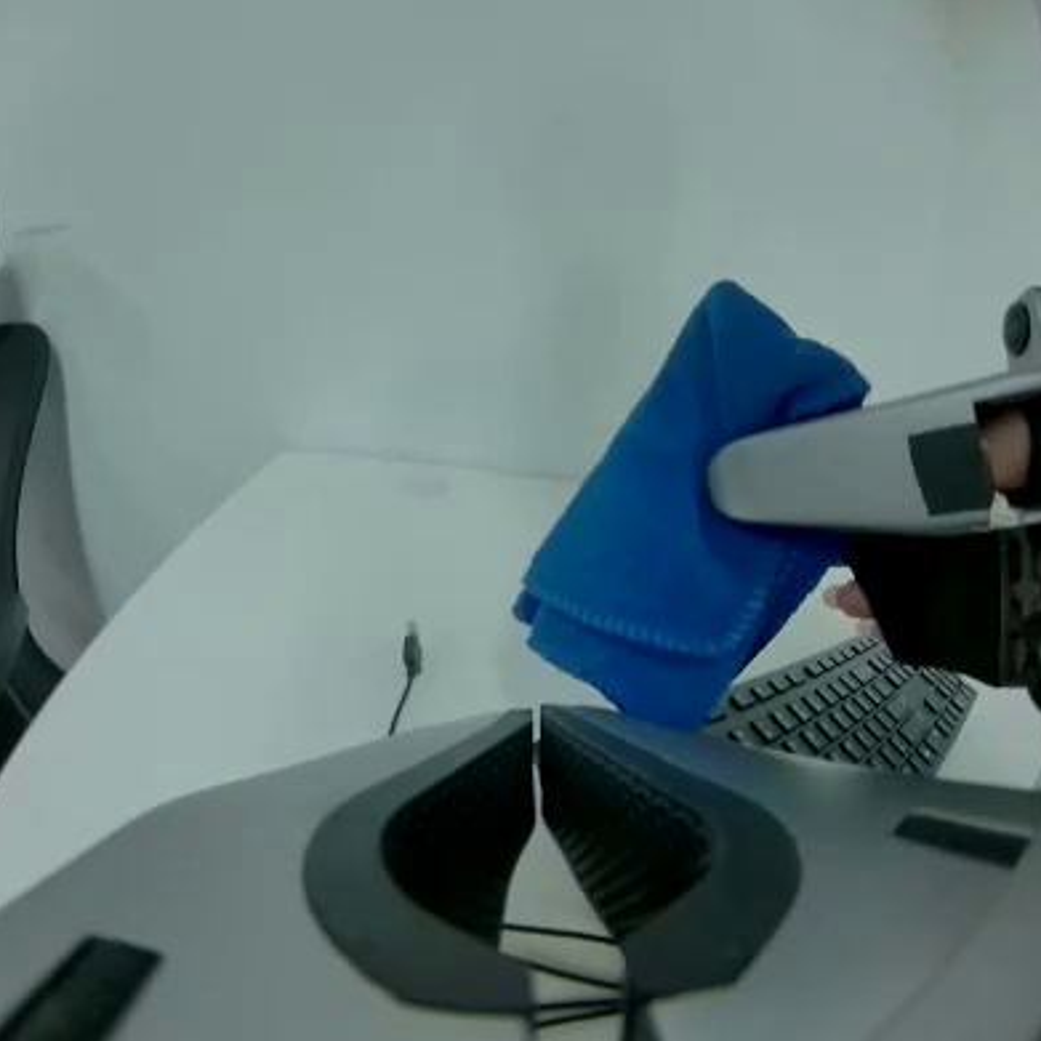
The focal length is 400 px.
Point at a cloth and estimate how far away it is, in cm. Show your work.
Pixel: (650, 595)
Edge pixels: (608, 451), (813, 585)
Size in the image = √((813 - 608)² + (585 - 451)²) = 245 px
Real size ≈ 7.8 cm
Depth = focal length · real size / size in the image = 400 · 7.8 / 245 = 12.7 cm
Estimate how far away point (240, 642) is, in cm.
19.7
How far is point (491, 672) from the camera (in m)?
0.227
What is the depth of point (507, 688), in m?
0.218
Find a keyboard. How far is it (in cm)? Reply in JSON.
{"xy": [850, 704], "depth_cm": 20.9}
